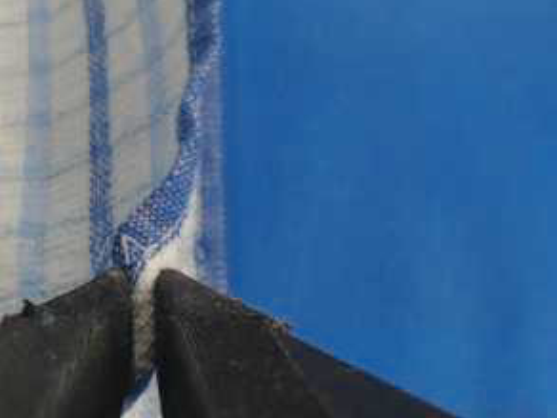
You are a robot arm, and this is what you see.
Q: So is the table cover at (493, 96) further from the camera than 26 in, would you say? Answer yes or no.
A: no
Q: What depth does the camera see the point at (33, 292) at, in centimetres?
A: 23.5 cm
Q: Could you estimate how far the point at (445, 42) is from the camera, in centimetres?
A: 30.7 cm
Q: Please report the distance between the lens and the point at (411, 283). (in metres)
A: 0.273 m
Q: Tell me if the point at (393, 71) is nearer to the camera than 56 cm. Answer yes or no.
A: yes
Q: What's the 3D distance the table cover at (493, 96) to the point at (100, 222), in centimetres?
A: 11.3 cm
